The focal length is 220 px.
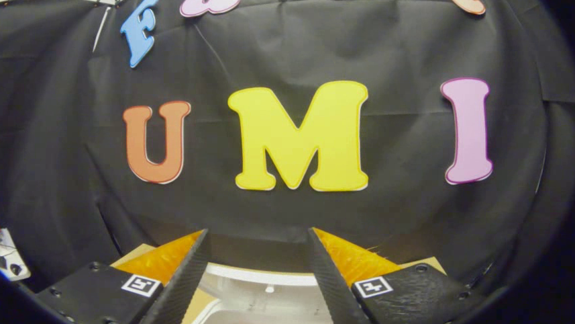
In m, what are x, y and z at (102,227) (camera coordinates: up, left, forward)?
(-0.404, 0.877, 0.702)

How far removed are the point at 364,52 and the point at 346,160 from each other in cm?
30.6

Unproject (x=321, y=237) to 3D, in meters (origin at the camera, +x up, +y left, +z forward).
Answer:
(-0.061, -0.025, 0.142)

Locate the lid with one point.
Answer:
(260, 283)

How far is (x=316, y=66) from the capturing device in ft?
1.53

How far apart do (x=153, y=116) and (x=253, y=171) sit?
1.300 ft

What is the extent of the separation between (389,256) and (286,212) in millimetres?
369

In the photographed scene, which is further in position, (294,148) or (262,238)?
(262,238)

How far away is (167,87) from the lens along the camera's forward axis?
0.56 metres

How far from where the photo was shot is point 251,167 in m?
0.56

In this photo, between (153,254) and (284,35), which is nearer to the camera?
(153,254)

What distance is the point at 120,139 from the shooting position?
624 mm

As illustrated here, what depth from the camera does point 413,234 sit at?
507 mm

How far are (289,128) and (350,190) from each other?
0.23 metres

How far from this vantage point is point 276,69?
0.48 metres

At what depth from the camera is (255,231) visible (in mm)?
594

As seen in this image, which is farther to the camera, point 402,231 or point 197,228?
point 197,228

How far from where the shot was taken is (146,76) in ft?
1.87
